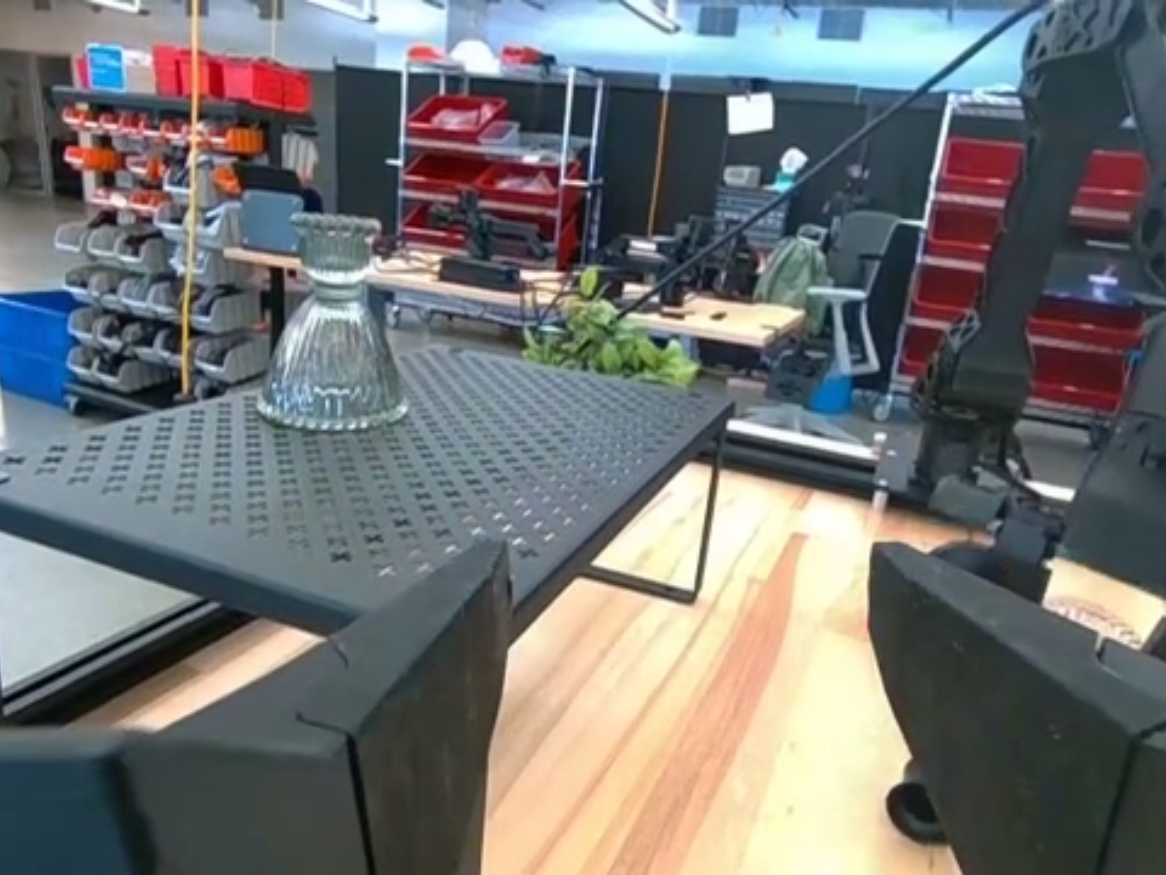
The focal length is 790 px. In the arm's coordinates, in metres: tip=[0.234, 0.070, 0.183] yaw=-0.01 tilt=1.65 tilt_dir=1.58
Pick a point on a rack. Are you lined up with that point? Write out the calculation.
Rack: pixel (329, 489)
Where the gripper would land if lowered straight down: below the picture
Error right in the picture ≈ -0.114 m
Error up in the picture ≈ 0.175 m
Picture right, in the arm's axes = (cos(yaw), sin(yaw)) = (cos(-0.01), sin(-0.01)) = (1.000, -0.010)
Picture up, in the arm's axes = (-sin(yaw), cos(yaw)) = (0.010, 1.000)
Move = error right × picture right + error up × picture up = -0.114 × (1.000, -0.010) + 0.175 × (0.010, 1.000) = (-0.112, 0.176) m
Target = tip + move = (0.234, 0.070) + (-0.112, 0.176) = (0.122, 0.246) m
Length of the move = √((-0.112)² + 0.176²) = 0.209 m
Lined up (within 0.02 m)? 0.209 ≥ 0.02, so no
